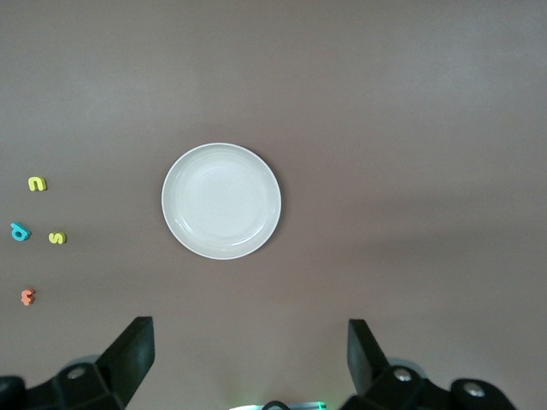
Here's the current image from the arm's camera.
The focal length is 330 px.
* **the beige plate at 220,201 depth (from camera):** 0.567 meters
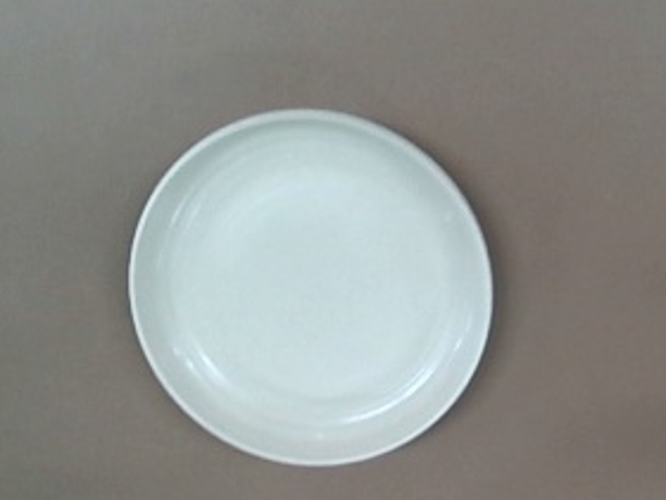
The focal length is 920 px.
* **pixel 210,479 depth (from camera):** 0.567 meters
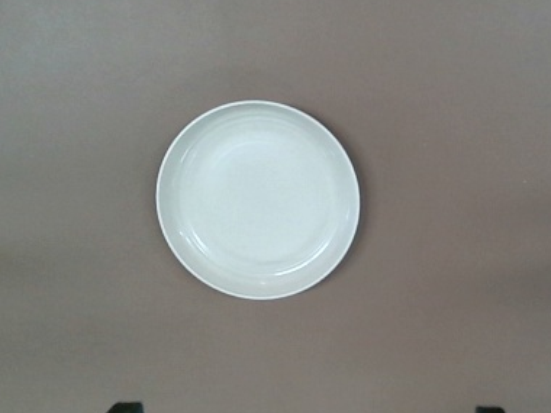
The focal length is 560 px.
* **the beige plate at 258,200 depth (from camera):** 0.573 meters
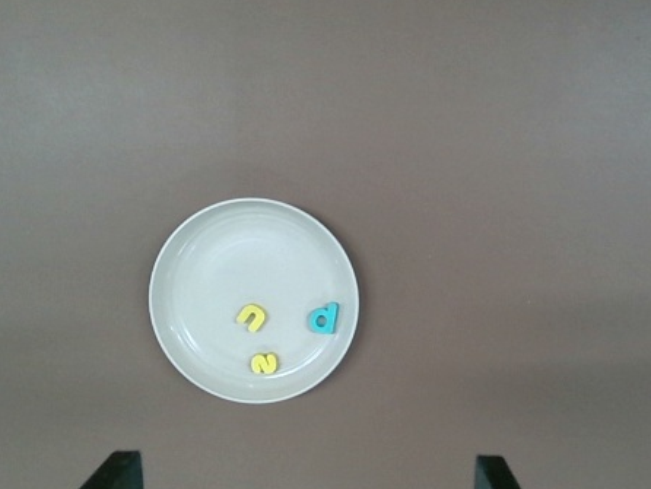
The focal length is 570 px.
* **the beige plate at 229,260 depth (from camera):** 0.550 meters
